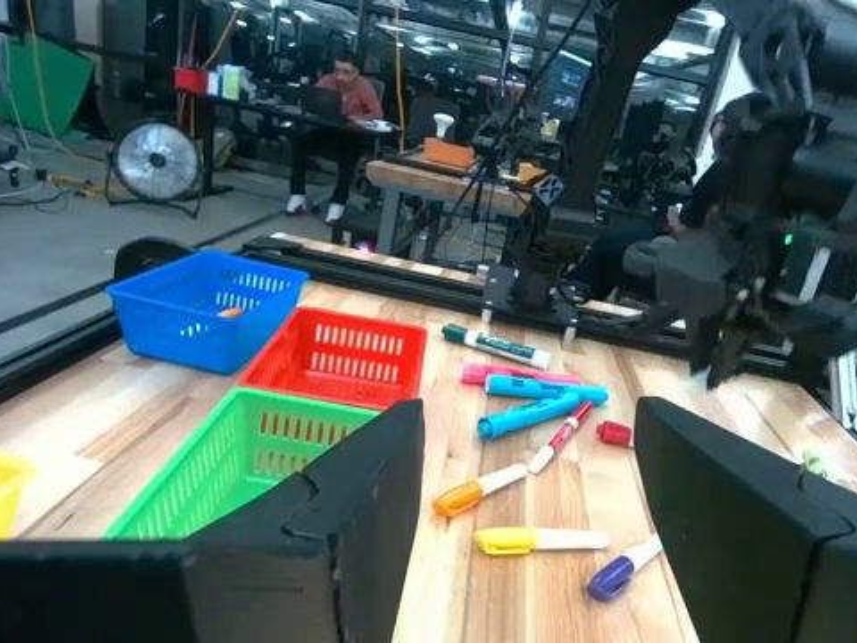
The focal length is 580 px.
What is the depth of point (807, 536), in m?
0.060
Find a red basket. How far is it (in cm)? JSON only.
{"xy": [338, 358], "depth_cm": 51.0}
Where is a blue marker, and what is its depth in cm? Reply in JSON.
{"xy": [524, 417], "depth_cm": 48.7}
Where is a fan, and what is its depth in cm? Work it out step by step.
Location: (154, 158)
Edges: (112, 150), (200, 176)
Apparent size = √((200 − 112)² + (176 − 150)²) = 92 px
True size ≈ 52.6 cm
Distance from the camera = focal length × true size ÷ apparent size = 580 × 52.6 ÷ 92 = 331.6 cm
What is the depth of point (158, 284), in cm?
51.2
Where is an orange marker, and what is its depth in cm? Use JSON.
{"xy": [461, 499], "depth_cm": 37.8}
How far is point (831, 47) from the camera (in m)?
0.362
